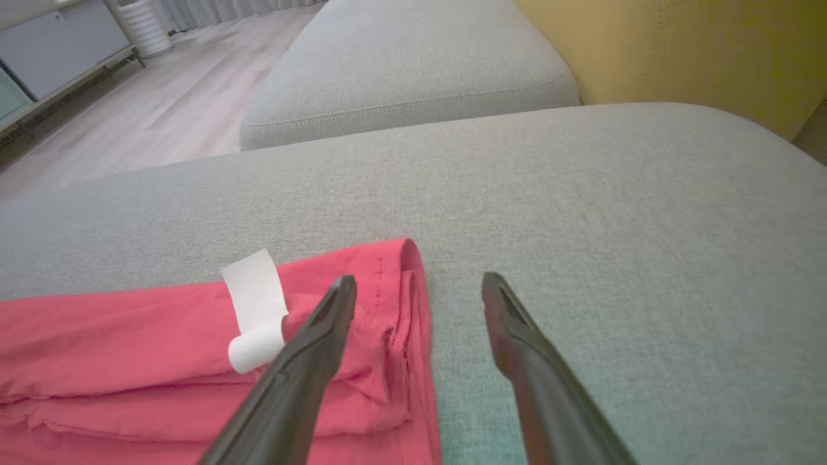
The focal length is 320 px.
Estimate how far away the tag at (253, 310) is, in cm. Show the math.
Real size: about 2.5 cm
Endpoints: (235, 313), (286, 307)
Size in the image = sqrt((286 - 235)^2 + (313 - 307)^2) = 51 px
Distance = focal length * real size / size in the image = 320 * 2.5 / 51 = 15.7 cm
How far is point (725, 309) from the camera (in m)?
0.16
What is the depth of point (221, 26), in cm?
277.8
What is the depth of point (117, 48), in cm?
203.3
